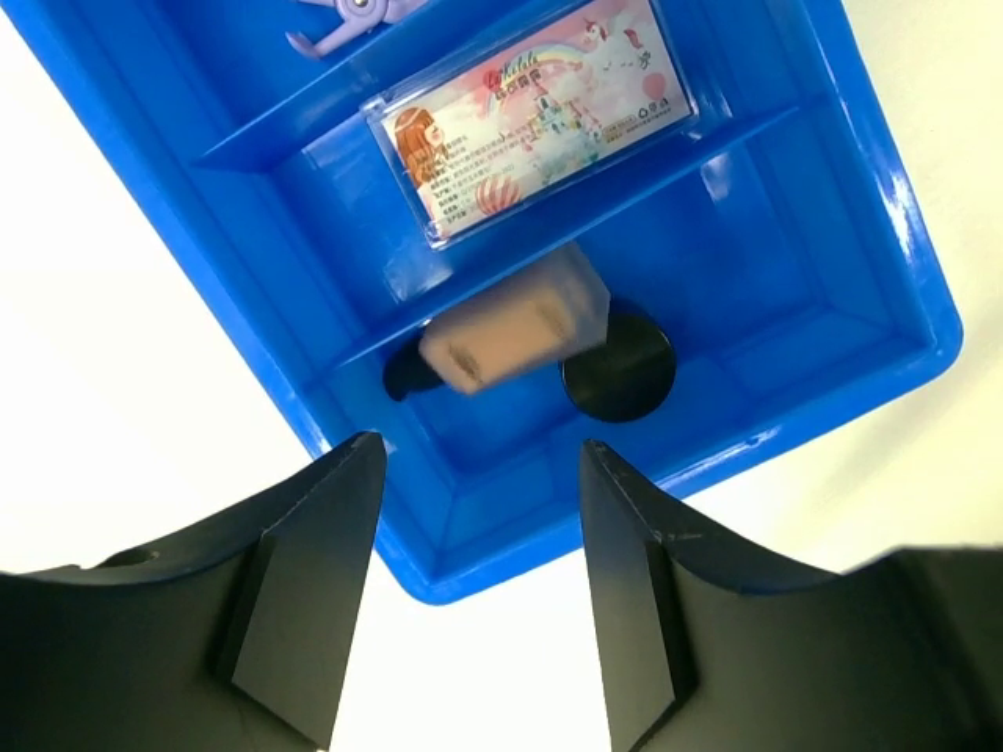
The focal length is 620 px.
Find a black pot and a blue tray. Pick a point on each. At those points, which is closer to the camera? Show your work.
Black pot: pixel (619, 364), depth ≈ 24.8 cm
Blue tray: pixel (878, 220), depth ≈ 17.7 cm
Depths: 17.7 < 24.8
Answer: blue tray
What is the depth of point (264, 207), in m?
0.24
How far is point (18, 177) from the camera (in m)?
0.26
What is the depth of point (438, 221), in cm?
24.4
